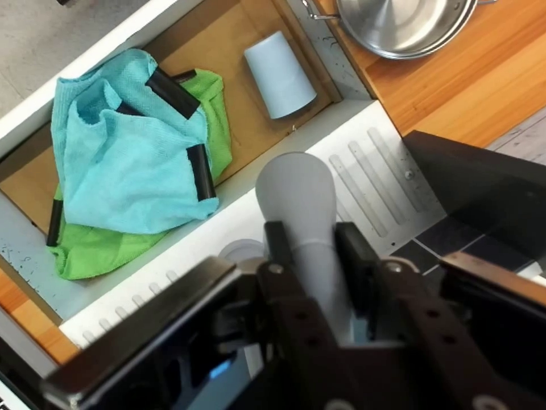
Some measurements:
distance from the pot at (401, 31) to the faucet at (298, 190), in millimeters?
183 mm
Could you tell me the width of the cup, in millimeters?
41 mm
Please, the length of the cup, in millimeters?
66 mm
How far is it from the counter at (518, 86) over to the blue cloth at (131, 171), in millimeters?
317 mm
